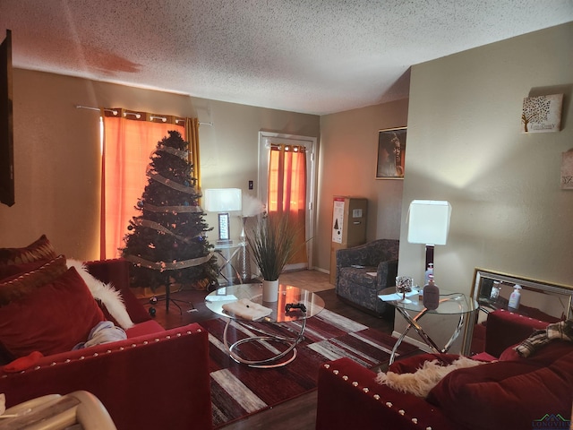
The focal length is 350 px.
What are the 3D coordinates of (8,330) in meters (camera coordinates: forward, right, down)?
(1.48, -1.18, 0.49)

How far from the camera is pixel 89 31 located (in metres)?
2.63

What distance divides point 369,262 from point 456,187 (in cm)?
189

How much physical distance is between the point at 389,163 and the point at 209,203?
95.6 inches

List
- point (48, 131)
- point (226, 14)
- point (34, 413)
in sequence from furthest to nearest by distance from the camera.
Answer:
point (48, 131)
point (226, 14)
point (34, 413)

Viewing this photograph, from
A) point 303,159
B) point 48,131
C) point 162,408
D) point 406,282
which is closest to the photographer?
point 162,408

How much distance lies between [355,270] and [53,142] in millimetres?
3696

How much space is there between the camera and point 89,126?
3.99 metres

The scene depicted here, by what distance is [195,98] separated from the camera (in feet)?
15.3

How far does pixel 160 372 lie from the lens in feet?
5.34

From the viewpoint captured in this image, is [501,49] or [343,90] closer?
[501,49]

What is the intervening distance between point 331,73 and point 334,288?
9.47 ft

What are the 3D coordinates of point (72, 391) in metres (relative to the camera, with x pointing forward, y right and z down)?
(1.39, -0.86, 0.70)

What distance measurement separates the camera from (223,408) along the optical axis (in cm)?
222

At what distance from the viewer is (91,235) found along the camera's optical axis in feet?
13.5

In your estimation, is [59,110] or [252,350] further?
[59,110]

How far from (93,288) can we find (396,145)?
3810 millimetres

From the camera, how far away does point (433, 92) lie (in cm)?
297

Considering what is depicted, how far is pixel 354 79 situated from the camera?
3.64 meters

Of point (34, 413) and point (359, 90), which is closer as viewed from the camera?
point (34, 413)

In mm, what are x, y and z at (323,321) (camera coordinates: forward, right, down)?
(3723, 396, 1132)

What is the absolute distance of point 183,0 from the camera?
7.00 feet

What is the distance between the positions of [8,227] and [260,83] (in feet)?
10.1
